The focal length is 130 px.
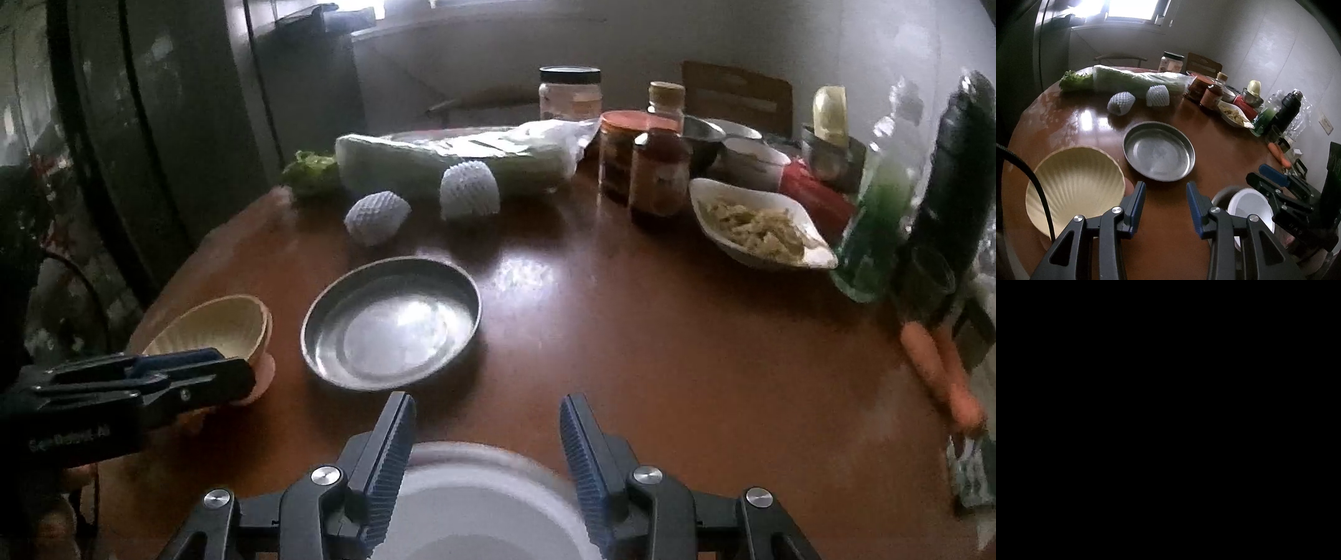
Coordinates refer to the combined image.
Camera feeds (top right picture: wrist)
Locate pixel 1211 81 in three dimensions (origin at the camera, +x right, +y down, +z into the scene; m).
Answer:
(0.165, -0.257, 0.425)

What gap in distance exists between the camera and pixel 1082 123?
0.246 metres

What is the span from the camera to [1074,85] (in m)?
0.277

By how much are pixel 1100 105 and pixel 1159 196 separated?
26.9 centimetres

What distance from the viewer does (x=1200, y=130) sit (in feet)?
1.158

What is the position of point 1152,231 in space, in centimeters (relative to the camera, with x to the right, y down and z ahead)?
(-2.1, 11.4, 16.0)

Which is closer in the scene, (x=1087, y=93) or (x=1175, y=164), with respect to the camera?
(x=1175, y=164)

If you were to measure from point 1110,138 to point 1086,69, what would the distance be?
0.505 m

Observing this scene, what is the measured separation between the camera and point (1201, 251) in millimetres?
155

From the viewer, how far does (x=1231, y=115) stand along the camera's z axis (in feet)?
1.469

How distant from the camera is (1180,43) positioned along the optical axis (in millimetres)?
1006

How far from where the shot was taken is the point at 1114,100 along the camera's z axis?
0.262 meters

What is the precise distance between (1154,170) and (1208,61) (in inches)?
53.21

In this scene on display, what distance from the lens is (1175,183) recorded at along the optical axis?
0.737 ft

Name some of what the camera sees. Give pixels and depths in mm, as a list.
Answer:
- grey bowl (1220, 194): 181 mm
- shell-shaped cream bowl (1076, 185): 159 mm

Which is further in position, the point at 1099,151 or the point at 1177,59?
the point at 1177,59

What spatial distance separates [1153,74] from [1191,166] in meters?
0.299

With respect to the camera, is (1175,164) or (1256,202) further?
(1175,164)
